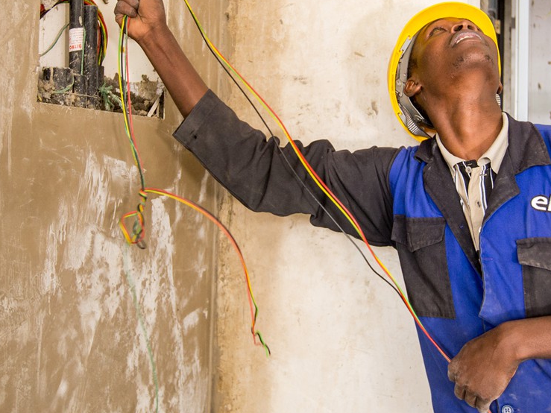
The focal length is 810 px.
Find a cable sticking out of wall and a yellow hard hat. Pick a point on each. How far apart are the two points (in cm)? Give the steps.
Cable sticking out of wall: pixel (275, 115), depth ~ 168.6 cm
Yellow hard hat: pixel (405, 55), depth ~ 160.1 cm
Difference in the image plane ~ 28.6 cm
Depth difference = 168.6 - 160.1 = 8.5 cm
Straight-line distance = sqrt(difference in the image plane**2 + depth difference**2) = sqrt(28.6**2 + 8.5**2) = 29.8 cm
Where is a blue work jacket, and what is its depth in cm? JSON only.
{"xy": [514, 273], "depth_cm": 134.9}
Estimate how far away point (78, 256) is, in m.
1.310
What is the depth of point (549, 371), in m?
1.332
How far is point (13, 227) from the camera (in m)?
1.184
